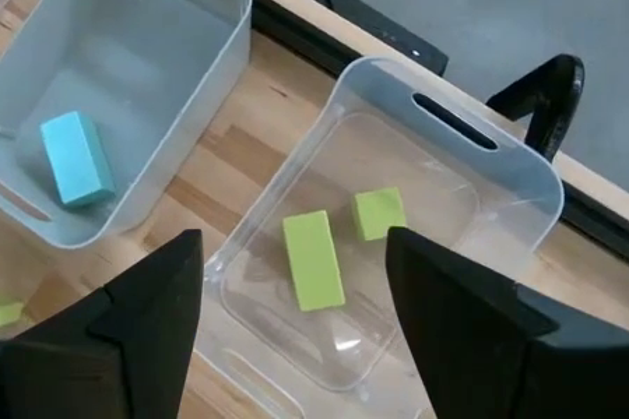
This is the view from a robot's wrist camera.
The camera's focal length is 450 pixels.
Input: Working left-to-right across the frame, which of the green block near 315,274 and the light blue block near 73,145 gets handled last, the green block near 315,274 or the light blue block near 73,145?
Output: the green block
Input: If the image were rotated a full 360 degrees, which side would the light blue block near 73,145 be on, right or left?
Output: left
